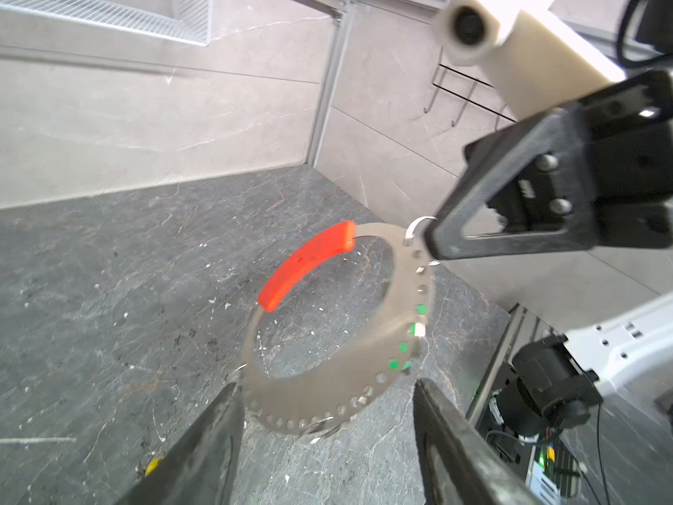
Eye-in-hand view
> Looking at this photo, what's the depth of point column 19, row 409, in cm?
The camera is 28.8 centimetres from point column 19, row 409.
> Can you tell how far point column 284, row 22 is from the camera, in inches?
25.7 inches.
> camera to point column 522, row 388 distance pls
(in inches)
It's 16.6 inches away.
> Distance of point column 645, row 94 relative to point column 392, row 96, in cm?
Around 71.4 centimetres, point to point.
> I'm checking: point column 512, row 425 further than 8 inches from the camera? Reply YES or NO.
YES
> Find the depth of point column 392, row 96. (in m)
Point column 392, row 96 sits about 0.746 metres away.
